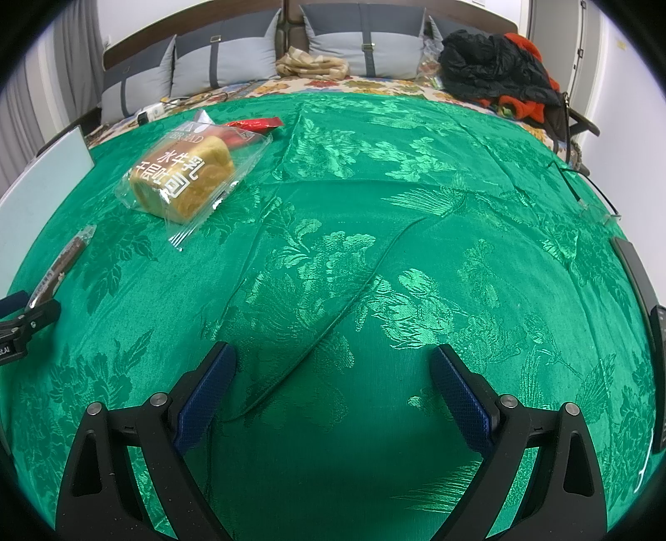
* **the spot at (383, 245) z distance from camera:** 154 mm
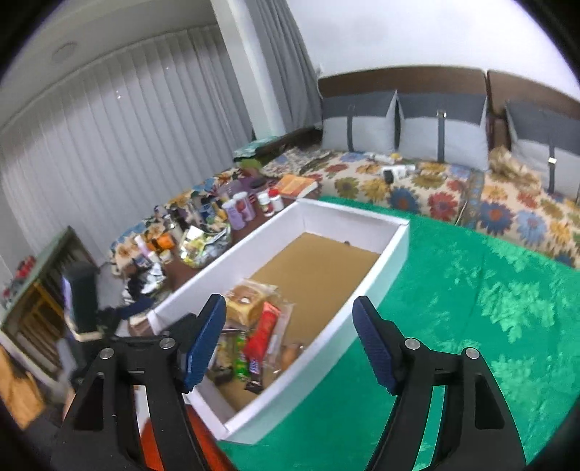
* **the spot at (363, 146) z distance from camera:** 1270 mm
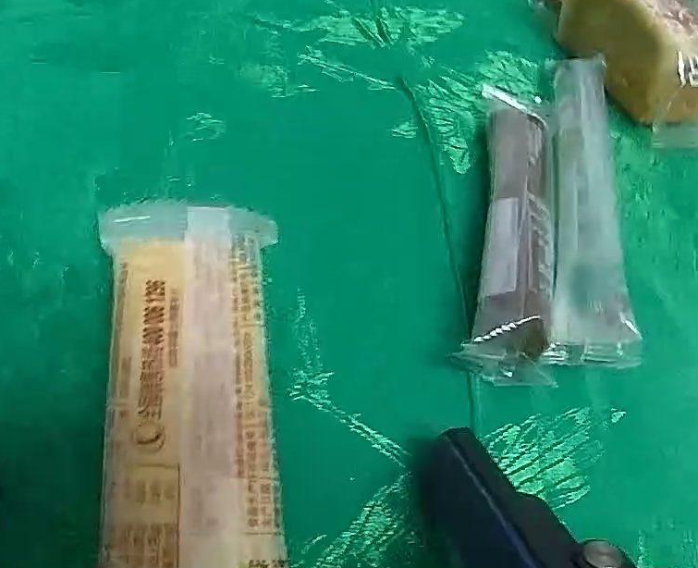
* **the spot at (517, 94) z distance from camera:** 214 mm
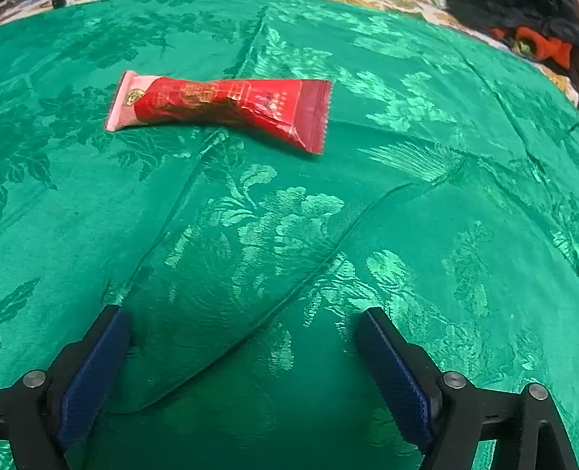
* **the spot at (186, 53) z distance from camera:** 242 mm
